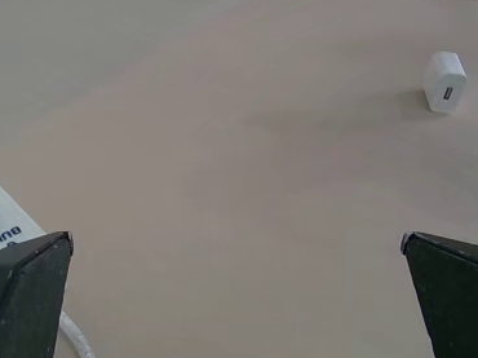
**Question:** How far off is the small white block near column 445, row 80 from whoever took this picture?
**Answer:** Looks like 43.2 centimeters.

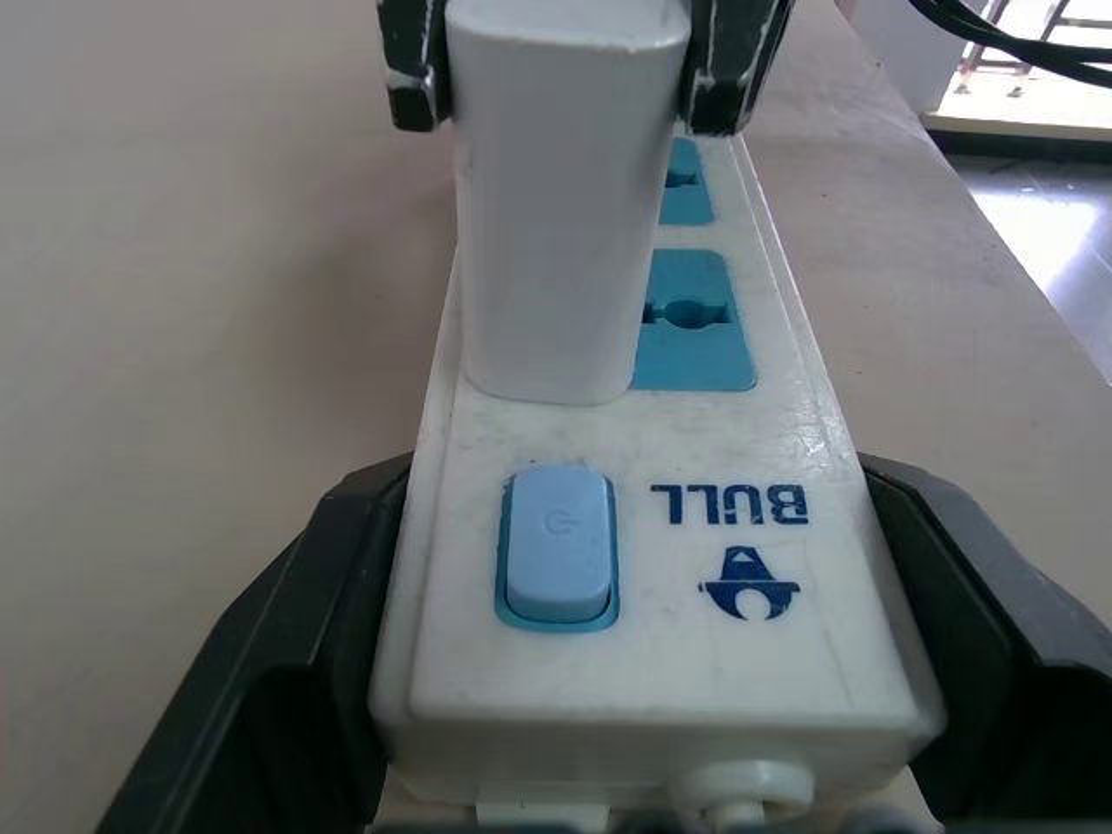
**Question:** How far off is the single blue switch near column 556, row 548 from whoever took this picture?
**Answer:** Looks like 7.4 centimeters.

